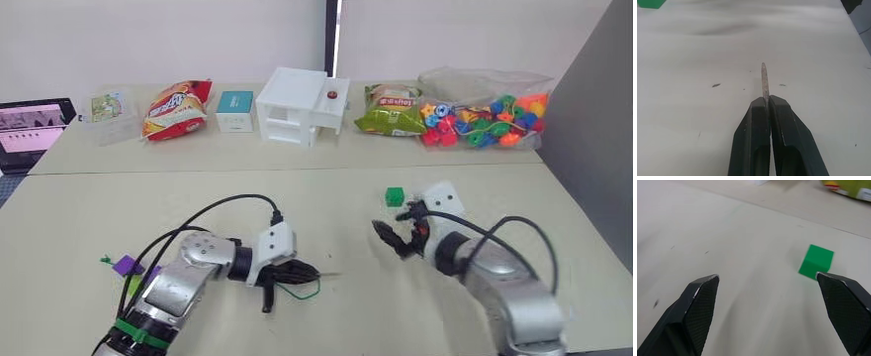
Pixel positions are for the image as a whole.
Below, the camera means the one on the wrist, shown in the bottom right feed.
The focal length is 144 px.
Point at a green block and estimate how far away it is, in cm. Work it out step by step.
Location: (816, 261)
Edge pixels: (804, 257), (829, 268)
Apparent size = √((829 − 804)² + (268 − 257)²) = 27 px
Physical size ≈ 2.7 cm
Depth = focal length × physical size / apparent size = 144 × 2.7 / 27 = 14.4 cm
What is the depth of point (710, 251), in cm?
19.3
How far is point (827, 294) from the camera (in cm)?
8.9
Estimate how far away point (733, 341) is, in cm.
12.2
